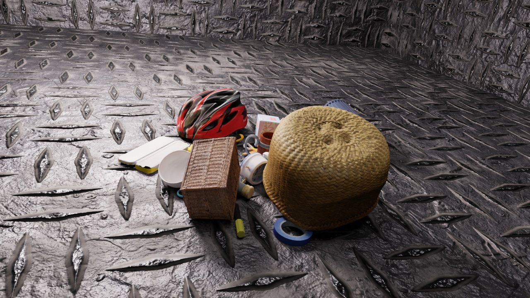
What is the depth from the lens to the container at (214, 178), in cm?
94.8
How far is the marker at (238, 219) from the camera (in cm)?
93.0
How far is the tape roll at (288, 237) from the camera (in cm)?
92.2
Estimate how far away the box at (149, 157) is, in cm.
117.5
